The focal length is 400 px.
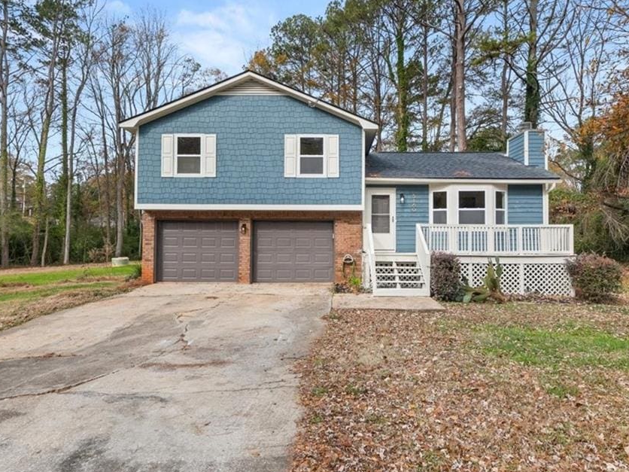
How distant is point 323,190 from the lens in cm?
1173

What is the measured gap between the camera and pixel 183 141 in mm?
12116

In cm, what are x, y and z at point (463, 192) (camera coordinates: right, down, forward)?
(453, -132, 1188)

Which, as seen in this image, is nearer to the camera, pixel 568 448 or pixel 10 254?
pixel 568 448

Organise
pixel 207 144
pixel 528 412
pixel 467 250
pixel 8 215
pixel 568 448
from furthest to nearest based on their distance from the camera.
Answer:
pixel 8 215
pixel 207 144
pixel 467 250
pixel 528 412
pixel 568 448

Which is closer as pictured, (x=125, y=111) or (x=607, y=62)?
(x=607, y=62)

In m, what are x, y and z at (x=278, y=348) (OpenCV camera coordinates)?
(-0.51, 1.62, 5.81)

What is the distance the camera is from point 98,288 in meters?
11.4

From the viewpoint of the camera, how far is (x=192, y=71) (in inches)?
1032

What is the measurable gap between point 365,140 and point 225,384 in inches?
369

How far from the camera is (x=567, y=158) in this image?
20.9 metres

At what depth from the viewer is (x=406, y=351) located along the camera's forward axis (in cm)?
540

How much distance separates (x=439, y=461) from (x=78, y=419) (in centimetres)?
315

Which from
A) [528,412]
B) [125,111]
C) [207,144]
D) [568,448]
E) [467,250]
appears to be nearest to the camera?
[568,448]

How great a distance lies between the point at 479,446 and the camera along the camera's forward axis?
298 cm

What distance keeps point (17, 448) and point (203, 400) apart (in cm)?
147

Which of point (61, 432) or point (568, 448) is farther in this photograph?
point (61, 432)

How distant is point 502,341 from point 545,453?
10.0ft

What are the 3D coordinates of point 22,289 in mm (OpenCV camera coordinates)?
(-8592, 1571, 12094)

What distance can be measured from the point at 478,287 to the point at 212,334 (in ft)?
22.0

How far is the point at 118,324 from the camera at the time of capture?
24.7 ft

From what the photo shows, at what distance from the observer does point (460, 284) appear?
30.6ft

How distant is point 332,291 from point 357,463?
7765 mm
